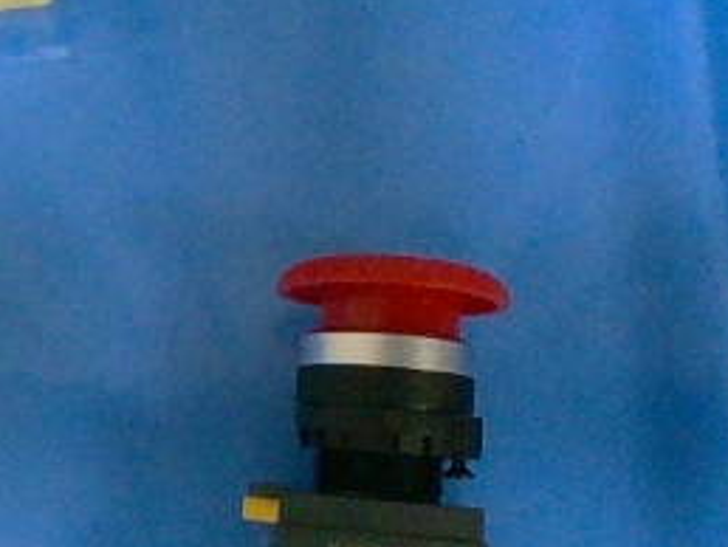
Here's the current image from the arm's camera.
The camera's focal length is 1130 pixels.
Q1. Give me the range from the camera to the spot at column 52, row 274. In cm, please. Tell me briefly.
A1. About 20.7 cm from the camera.

Q2. Need depth of the spot at column 102, row 108 from the camera. In cm, please. Tell me briefly.
A2. 21.5 cm.

Q3. What is the depth value of the spot at column 376, row 128 (cm)? Tell me briefly.
A3. About 21.9 cm.

